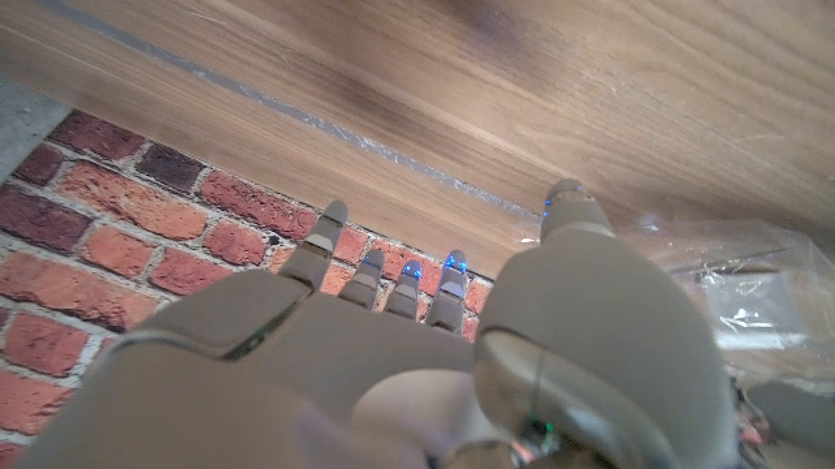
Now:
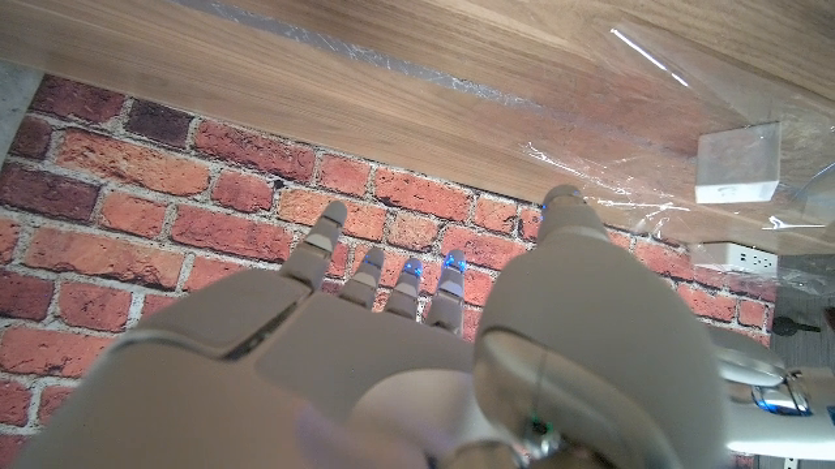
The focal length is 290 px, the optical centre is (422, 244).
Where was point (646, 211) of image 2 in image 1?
hidden
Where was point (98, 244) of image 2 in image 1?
[71, 276]
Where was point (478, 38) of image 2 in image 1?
[481, 154]
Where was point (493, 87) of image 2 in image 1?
[493, 194]
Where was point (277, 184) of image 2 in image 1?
[272, 240]
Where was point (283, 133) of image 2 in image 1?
[289, 193]
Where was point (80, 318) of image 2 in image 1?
[22, 356]
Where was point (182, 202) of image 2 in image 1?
[171, 245]
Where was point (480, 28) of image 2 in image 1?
[484, 147]
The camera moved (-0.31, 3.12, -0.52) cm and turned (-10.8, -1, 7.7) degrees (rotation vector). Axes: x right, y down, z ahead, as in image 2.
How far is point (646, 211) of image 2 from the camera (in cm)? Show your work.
In image 1: hidden, so can't triangulate
Depth ≈ 53.2 cm
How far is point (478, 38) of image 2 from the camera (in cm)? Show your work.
In image 1: (481, 154)
Lens distortion: small, but non-square pixels can throw off triangulation
Depth ≈ 23.3 cm
